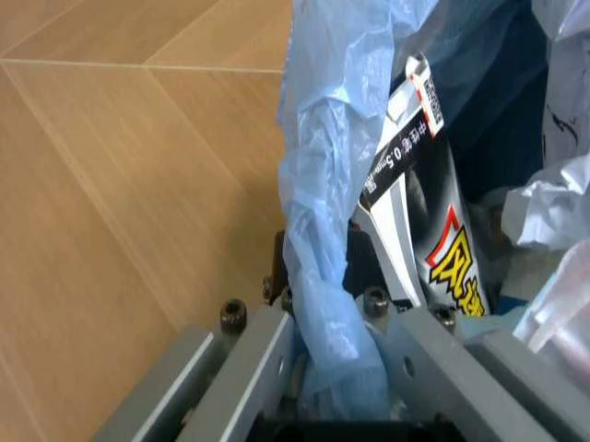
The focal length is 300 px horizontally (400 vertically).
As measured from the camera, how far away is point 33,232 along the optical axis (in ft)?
1.22

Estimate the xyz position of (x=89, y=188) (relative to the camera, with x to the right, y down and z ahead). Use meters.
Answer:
(-0.269, -0.034, 0.395)

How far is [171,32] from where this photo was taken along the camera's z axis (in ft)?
1.58

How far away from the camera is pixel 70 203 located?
385mm

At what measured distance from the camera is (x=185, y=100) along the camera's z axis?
44.8 centimetres

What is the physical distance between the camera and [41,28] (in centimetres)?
47.2

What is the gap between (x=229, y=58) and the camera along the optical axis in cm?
47.5

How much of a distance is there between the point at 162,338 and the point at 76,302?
0.349 ft

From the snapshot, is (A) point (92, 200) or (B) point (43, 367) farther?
(A) point (92, 200)

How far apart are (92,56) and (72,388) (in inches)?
14.17

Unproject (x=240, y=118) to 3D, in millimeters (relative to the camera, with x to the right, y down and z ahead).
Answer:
(-80, -116, 445)

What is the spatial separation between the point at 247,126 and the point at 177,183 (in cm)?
11.6

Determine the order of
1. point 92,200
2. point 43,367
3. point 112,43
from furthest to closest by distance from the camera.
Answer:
point 112,43 > point 92,200 > point 43,367

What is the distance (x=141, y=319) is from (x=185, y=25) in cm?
35.3

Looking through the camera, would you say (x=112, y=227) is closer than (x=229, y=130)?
Yes

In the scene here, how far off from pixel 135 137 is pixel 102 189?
0.07m

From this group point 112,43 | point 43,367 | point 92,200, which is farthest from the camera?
point 112,43

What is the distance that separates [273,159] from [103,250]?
0.767 feet

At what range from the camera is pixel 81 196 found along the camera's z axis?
1.279 ft

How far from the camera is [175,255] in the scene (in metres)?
0.38

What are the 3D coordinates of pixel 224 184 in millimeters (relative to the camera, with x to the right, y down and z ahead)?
(-95, -39, 414)

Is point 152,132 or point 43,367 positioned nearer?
point 43,367

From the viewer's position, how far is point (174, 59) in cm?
46.9
